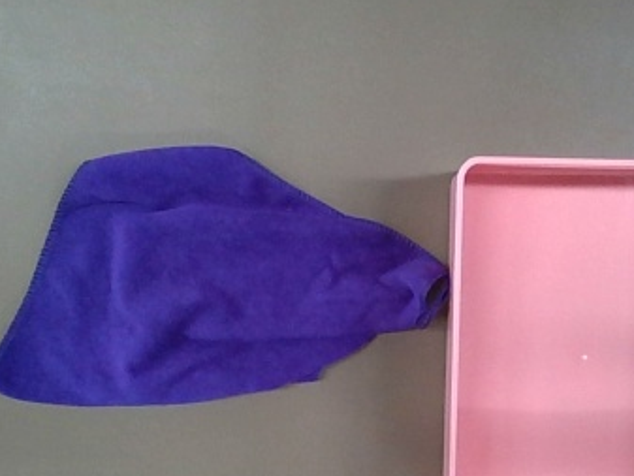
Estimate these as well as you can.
Prompt: Kindly provide the distance between the cloth at (x=198, y=303) and the spot at pixel (x=34, y=249).
Response: around 0.134 m

Prompt: What's the depth of the spot at pixel (x=232, y=57) in this frame?
Response: around 0.567 m

Prompt: I'd like the distance from the camera to the spot at pixel (x=232, y=307).
Response: around 0.581 m

Prompt: What's the range from the camera to the cloth at (x=198, y=303)?
Response: around 0.580 m

Prompt: At what distance from the camera does the spot at pixel (x=34, y=249) appear?
Response: around 0.589 m

Prompt: Not the pixel distance, the real one: how far is the spot at pixel (x=396, y=102) from the spot at pixel (x=147, y=147)?
Response: around 0.192 m

Prompt: Please compute the straight-line distance between the spot at pixel (x=232, y=57) and the spot at pixel (x=301, y=349).
Response: around 0.229 m

